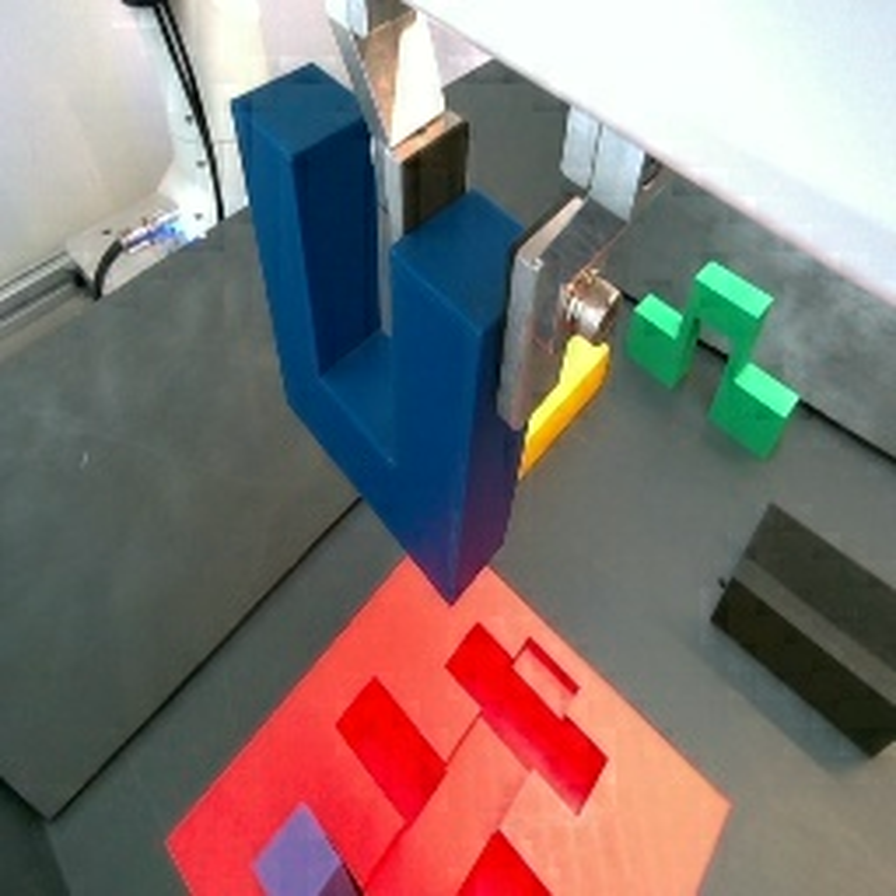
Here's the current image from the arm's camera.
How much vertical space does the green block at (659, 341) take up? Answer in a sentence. Its top is 1.8 in up.
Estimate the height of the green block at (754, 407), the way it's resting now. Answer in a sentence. I'd say 1.8 in.
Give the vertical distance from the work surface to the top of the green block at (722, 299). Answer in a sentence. Its top is 3.9 in up.
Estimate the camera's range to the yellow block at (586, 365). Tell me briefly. Around 20.9 in.
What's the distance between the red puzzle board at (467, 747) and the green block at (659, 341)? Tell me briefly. ~14.5 in
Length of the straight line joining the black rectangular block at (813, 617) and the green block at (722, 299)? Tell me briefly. roughly 8.3 in
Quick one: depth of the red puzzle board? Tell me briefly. Approximately 13.5 in.
